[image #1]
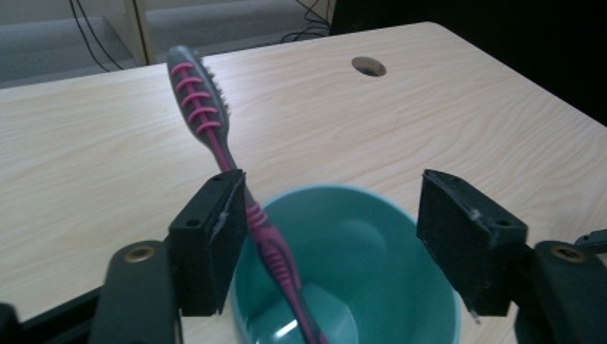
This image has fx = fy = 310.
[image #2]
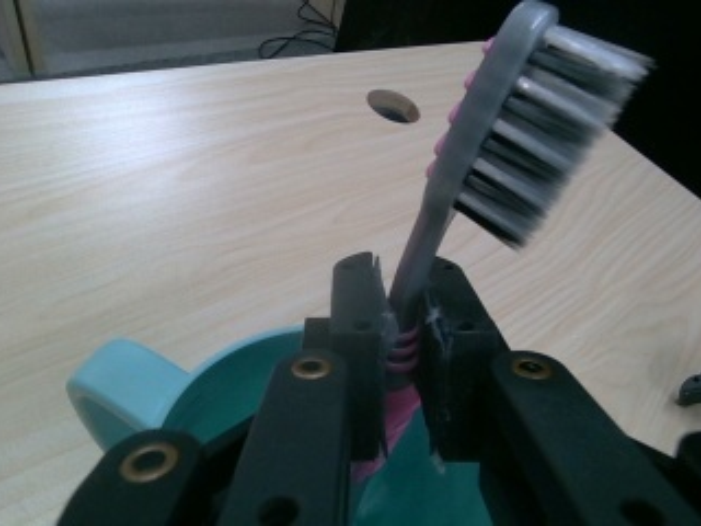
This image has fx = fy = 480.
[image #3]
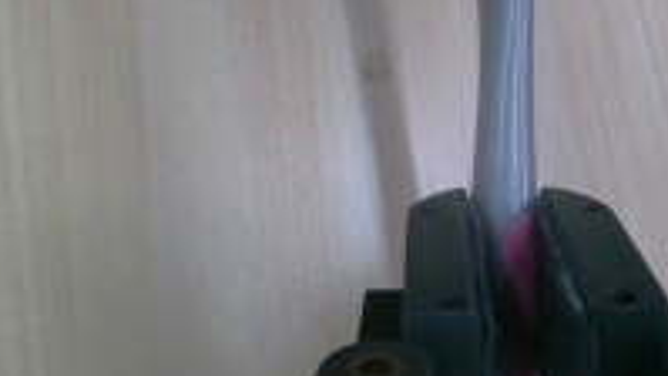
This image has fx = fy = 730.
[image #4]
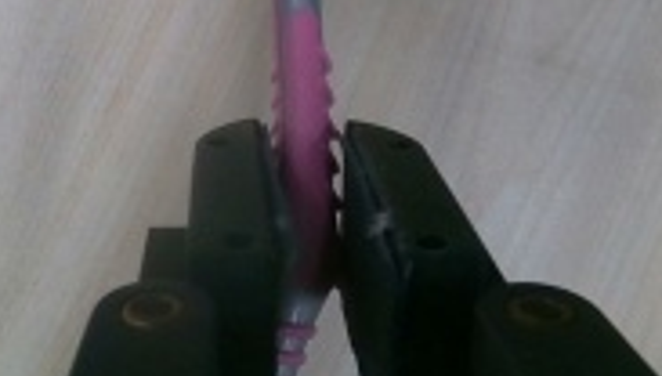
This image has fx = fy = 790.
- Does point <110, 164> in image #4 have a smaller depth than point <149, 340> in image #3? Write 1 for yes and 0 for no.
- 0
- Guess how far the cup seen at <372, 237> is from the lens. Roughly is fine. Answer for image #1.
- 16 cm
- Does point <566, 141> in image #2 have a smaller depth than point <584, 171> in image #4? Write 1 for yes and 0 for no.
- 1
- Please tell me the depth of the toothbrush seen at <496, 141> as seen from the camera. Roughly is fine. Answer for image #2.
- 8 cm
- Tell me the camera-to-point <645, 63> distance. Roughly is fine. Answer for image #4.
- 19 cm
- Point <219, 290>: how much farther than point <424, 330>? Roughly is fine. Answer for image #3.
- 6 cm
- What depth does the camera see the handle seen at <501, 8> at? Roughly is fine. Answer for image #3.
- 8 cm
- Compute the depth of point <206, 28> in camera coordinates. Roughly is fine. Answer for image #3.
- 14 cm
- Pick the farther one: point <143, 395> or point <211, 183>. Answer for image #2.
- point <211, 183>
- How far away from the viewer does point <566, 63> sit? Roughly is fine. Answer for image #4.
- 19 cm
